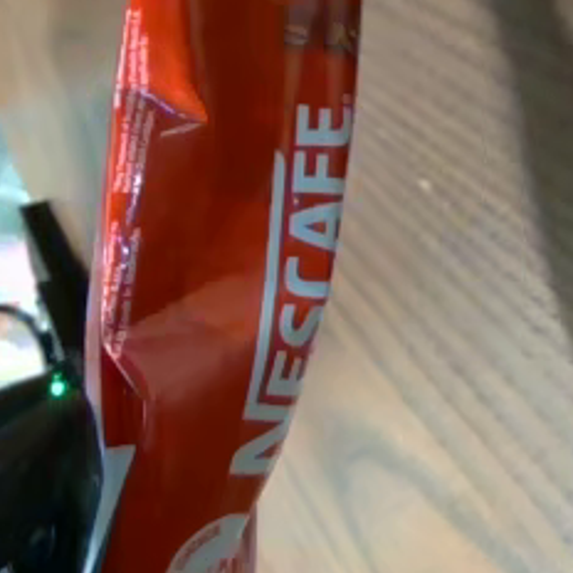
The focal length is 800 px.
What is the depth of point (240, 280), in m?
0.086
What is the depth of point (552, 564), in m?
0.130
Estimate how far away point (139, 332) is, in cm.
8.4
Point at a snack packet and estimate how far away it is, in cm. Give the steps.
Position in the image: (240, 28)
Endpoints: (109, 159), (345, 185)
Apparent span = √((345 − 109)² + (185 − 159)²) = 237 px
Real span ≈ 2.5 cm
Depth = focal length × real span / apparent span = 800 × 2.5 / 237 = 8.4 cm
